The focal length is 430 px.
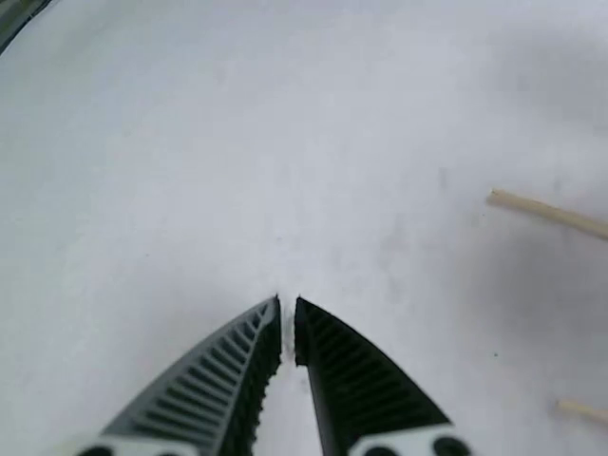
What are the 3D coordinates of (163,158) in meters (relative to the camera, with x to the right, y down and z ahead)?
(-0.078, -0.039, 0.259)

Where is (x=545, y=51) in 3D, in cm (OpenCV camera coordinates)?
(14.1, -9.6, 24.3)

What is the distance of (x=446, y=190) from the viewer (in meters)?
0.214

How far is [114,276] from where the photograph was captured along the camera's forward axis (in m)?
0.227

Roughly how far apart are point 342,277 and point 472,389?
70 mm

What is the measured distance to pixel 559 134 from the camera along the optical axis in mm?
218

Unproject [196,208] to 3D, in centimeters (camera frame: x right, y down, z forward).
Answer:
(-5.4, -0.8, 23.8)

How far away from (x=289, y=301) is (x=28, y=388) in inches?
5.20

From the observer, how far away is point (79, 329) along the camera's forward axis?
0.712 ft

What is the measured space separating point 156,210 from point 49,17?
234mm

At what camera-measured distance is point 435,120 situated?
9.26 inches

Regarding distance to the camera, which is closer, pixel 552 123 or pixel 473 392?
pixel 473 392

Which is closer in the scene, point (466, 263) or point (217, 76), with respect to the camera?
point (466, 263)

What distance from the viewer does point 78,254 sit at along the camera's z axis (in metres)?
0.239

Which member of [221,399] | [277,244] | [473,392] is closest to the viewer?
[221,399]

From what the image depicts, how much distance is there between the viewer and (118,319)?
215mm

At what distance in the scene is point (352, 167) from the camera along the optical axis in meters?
0.231

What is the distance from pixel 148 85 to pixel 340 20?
0.443ft

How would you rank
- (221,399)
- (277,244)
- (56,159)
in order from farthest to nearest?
(56,159)
(277,244)
(221,399)

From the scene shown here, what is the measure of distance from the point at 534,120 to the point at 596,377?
0.127 metres

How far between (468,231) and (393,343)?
2.52 inches

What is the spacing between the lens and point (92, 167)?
26.7 centimetres

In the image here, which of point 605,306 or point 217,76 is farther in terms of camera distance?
point 217,76
